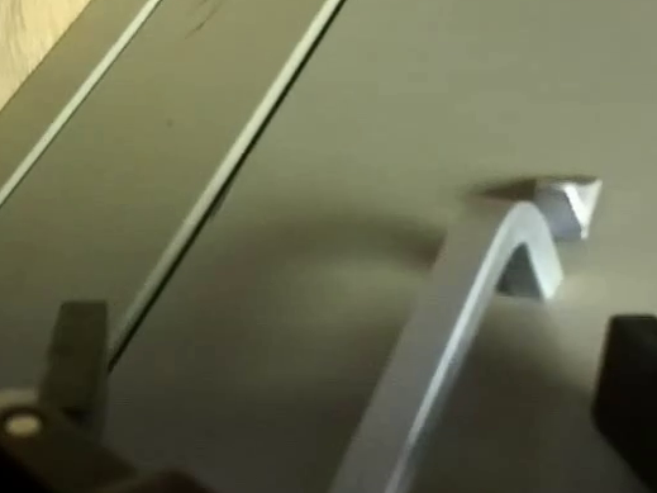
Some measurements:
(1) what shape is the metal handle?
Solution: It's a long flat bar that bends sharply over at the end.
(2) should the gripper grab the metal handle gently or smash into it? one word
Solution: Gently
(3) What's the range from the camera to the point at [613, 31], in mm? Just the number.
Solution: 256
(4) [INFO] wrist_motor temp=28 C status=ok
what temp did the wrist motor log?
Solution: 28 C
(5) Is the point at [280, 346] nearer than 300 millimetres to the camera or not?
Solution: yes
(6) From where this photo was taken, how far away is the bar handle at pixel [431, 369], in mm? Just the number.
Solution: 174
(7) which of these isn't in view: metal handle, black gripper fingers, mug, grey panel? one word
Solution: Mug
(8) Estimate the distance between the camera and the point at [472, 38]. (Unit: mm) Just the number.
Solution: 276
